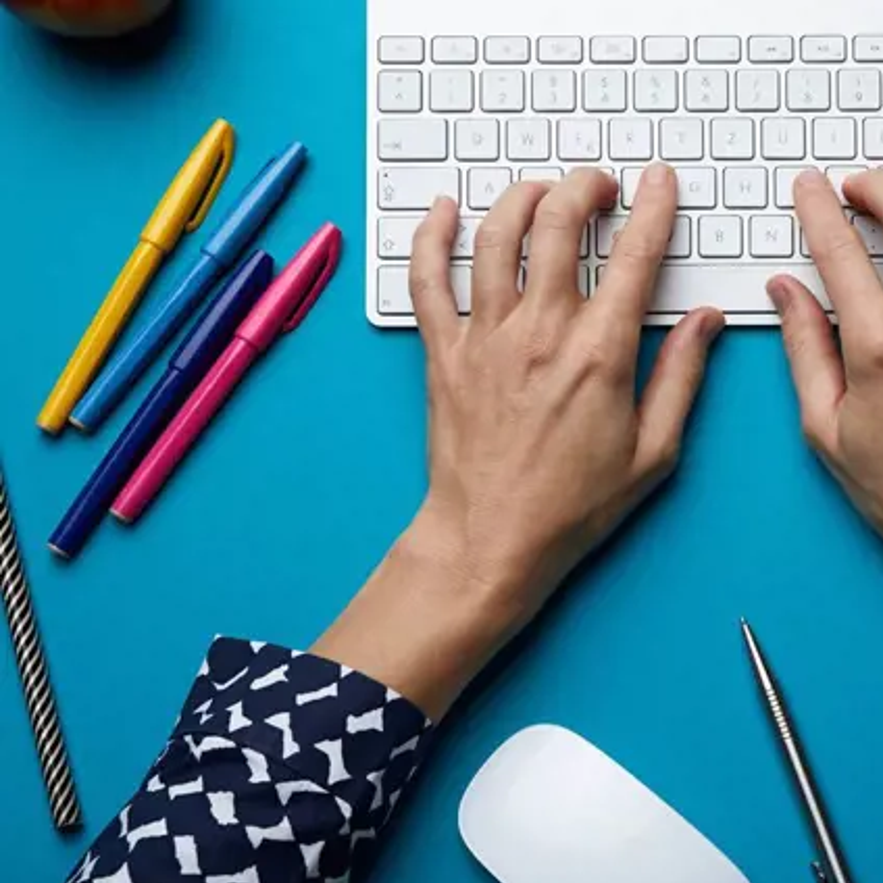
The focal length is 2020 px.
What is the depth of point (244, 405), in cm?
76.4
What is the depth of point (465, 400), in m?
0.74
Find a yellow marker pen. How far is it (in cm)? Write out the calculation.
Position in the image: (144, 267)
Opposite edges: (44, 430), (228, 125)
Apparent size = sqrt((228 - 44)**2 + (430 - 125)**2) = 356 px
Actual size ~ 13.4 cm
Depth = focal length * actual size / apparent size = 2020 * 13.4 / 356 = 76.0 cm
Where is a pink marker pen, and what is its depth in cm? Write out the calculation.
Position in the image: (234, 365)
Opposite edges: (117, 517), (338, 230)
Apparent size = sqrt((338 - 117)**2 + (517 - 230)**2) = 362 px
Actual size ~ 13.6 cm
Depth = focal length * actual size / apparent size = 2020 * 13.6 / 362 = 75.9 cm
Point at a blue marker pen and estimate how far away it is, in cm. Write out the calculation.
Position in the image: (163, 402)
Opposite edges: (57, 554), (267, 255)
Apparent size = sqrt((267 - 57)**2 + (554 - 255)**2) = 365 px
Actual size ~ 13.7 cm
Depth = focal length * actual size / apparent size = 2020 * 13.7 / 365 = 75.8 cm
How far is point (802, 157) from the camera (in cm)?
75.6
